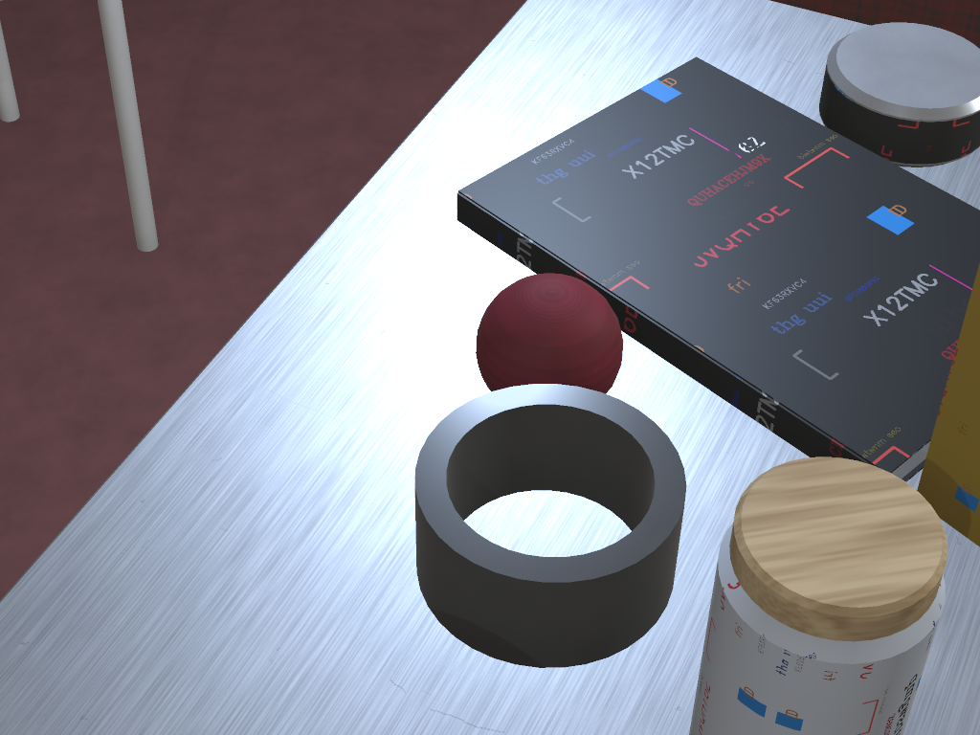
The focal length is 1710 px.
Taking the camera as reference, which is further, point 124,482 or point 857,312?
point 857,312

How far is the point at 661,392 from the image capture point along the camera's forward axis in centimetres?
72.3

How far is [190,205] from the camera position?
2.343 meters

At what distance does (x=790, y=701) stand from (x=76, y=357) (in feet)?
5.635

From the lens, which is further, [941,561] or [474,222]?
[474,222]

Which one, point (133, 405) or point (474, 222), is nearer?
point (474, 222)

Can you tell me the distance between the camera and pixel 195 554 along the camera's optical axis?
0.654 m

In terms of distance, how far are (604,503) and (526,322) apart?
0.255 feet

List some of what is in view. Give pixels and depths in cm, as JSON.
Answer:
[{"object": "can", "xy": [904, 93], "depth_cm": 82.8}, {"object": "jar", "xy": [821, 604], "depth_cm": 48.6}]

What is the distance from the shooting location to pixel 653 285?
748 millimetres

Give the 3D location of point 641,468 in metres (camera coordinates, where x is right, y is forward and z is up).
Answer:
(0.057, 0.638, -0.038)

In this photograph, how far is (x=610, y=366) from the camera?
0.681m

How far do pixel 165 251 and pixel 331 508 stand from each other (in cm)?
165.3

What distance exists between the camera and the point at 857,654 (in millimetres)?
495

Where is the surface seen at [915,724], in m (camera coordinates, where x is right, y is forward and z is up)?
(0.150, 0.602, -0.126)

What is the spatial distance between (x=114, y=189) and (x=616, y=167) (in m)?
1.668

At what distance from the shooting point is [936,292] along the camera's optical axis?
29.43 inches

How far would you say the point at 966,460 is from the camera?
2.119ft
